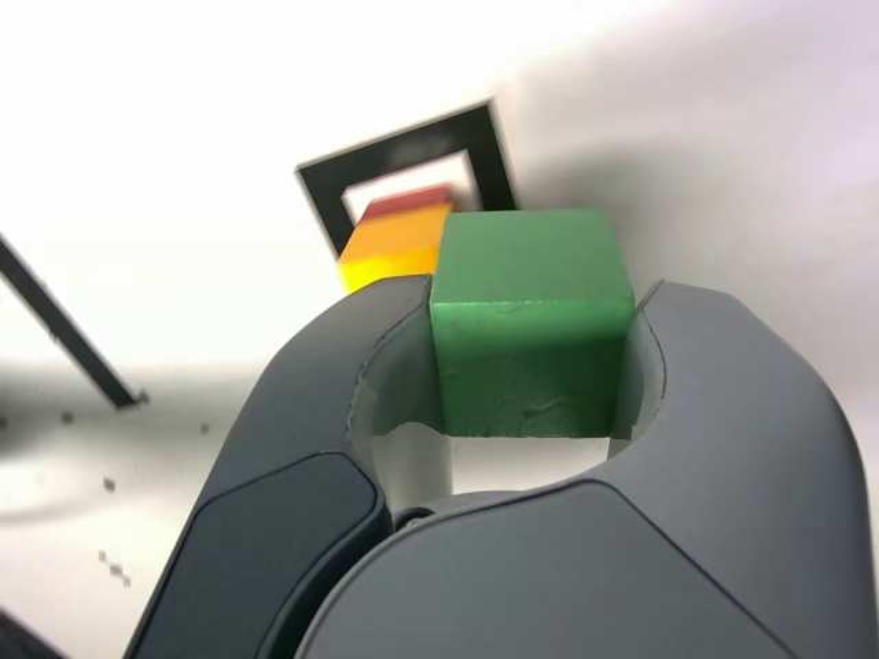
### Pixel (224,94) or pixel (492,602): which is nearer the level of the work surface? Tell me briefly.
The one that's lower is pixel (224,94).

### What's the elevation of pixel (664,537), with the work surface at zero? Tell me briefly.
Measured up from the work surface, pixel (664,537) is at 21.5 centimetres.

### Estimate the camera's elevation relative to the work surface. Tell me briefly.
The camera is 25.1 centimetres above the work surface.

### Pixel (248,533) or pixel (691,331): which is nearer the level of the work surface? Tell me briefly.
The one that's lower is pixel (691,331).

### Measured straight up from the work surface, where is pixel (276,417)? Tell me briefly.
Pixel (276,417) is 19.1 centimetres above the work surface.

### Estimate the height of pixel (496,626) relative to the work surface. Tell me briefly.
Relative to the work surface, the height of pixel (496,626) is 22.4 centimetres.

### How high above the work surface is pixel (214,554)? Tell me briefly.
Relative to the work surface, the height of pixel (214,554) is 21.4 centimetres.

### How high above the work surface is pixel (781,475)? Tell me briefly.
Relative to the work surface, the height of pixel (781,475) is 20.7 centimetres.

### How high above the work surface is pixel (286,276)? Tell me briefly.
Pixel (286,276) is 0.0 centimetres above the work surface.

